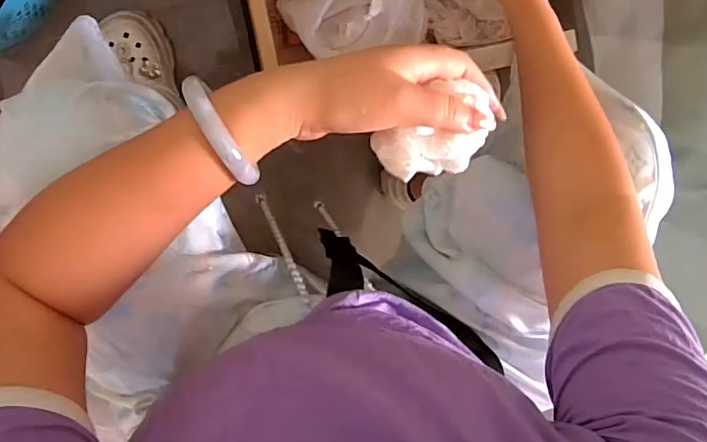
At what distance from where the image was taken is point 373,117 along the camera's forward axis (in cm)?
26.6

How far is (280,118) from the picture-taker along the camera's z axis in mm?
265

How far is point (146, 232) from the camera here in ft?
0.875

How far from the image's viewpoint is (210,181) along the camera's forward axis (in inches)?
10.92

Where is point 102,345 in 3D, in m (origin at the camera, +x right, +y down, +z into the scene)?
(-0.180, 0.099, 0.354)

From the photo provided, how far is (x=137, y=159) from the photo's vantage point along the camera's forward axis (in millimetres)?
260

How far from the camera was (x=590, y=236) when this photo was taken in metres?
0.329

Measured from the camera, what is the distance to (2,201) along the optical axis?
29.1 centimetres

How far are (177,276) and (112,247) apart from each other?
114mm

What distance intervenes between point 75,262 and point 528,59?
0.360m

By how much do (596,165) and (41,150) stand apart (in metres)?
0.361

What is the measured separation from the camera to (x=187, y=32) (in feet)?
2.386

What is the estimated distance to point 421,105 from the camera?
0.874ft

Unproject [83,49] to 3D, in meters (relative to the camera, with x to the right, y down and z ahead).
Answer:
(-0.237, -0.145, 0.404)

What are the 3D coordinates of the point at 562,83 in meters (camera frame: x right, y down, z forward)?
(0.161, -0.097, 0.369)
